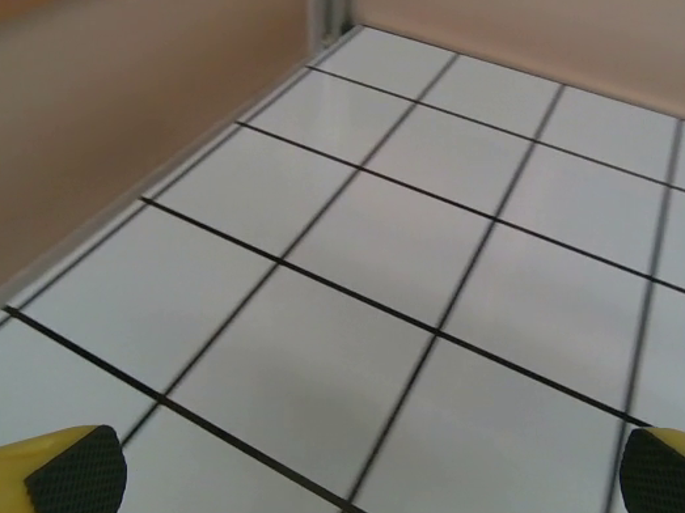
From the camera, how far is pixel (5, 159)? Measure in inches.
11.5 in.
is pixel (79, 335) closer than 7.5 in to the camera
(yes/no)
No.
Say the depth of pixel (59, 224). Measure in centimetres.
33.4 cm.
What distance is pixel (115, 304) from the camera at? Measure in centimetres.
28.3 cm.
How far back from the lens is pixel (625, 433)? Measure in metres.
0.238 m.
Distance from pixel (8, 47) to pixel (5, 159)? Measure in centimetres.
5.8 cm.
